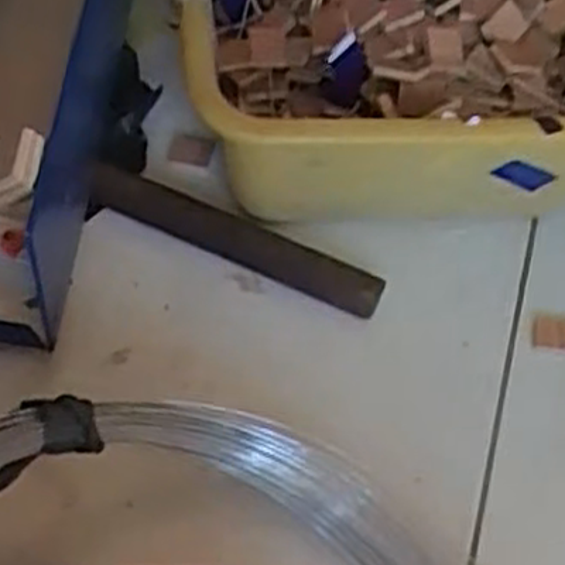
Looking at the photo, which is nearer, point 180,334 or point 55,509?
point 55,509

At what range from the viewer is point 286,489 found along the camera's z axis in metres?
0.482

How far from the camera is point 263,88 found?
579 millimetres

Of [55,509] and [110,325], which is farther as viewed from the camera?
[110,325]

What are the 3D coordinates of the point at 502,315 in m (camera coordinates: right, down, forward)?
(0.124, 0.019, 0.582)

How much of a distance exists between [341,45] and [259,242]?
4.50 inches

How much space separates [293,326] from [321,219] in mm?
67

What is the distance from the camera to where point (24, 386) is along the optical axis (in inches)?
20.63

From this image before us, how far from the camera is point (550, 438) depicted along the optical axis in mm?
555

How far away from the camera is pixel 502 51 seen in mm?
574

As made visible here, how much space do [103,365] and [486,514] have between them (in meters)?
0.219

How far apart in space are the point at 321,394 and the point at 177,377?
8.0 cm

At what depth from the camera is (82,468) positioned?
49.3 centimetres

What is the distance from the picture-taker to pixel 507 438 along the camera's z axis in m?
0.554

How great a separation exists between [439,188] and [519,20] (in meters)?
0.110

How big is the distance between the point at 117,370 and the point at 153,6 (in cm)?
23.8

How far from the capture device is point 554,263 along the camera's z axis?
1.946ft

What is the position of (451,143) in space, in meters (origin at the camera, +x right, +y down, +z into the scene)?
(0.081, -0.067, 0.502)

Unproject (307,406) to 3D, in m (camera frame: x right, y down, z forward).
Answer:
(0.013, 0.068, 0.552)

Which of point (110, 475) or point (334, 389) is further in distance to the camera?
point (334, 389)

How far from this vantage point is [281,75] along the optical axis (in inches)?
22.71
